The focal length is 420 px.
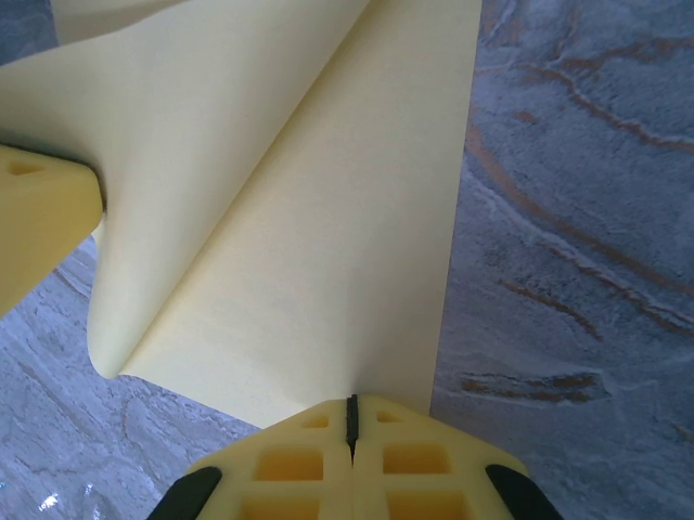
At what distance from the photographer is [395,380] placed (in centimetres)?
8.8

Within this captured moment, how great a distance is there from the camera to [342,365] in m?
0.093

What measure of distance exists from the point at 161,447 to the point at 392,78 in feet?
0.428

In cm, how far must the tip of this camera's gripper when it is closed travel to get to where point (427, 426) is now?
2.2

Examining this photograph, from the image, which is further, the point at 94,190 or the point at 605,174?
the point at 94,190

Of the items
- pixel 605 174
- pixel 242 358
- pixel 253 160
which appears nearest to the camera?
pixel 605 174

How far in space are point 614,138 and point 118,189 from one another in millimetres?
96

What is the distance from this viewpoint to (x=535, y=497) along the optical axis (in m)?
0.055

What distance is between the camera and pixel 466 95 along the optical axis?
67 mm

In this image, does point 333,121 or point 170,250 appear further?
point 170,250

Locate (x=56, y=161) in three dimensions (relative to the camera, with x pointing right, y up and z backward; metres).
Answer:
(-0.061, 0.021, -0.088)

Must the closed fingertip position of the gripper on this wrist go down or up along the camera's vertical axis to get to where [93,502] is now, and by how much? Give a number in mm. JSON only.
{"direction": "down", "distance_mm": 62}

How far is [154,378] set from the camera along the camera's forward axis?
125mm

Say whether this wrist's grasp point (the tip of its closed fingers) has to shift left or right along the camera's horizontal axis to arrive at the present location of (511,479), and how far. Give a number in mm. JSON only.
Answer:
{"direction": "right", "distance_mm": 22}

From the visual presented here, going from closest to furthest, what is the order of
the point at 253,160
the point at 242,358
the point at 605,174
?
the point at 605,174, the point at 253,160, the point at 242,358

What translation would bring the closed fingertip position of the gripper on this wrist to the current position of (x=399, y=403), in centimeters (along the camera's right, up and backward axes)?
(1.0, 0.5, 0.4)

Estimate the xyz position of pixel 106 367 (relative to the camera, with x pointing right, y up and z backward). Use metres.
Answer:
(-0.073, -0.032, -0.127)

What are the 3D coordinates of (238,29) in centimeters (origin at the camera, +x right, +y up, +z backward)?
(-1.9, 4.0, -7.3)

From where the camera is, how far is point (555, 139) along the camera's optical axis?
0.063 meters

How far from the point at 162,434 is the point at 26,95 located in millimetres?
101

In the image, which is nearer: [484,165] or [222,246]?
[484,165]

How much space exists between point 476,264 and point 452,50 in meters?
0.035

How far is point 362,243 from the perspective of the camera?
82 millimetres

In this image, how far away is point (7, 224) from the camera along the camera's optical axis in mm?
78

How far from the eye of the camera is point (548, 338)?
72mm

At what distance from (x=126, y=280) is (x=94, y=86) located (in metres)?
0.046

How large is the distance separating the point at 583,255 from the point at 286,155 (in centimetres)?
5.6
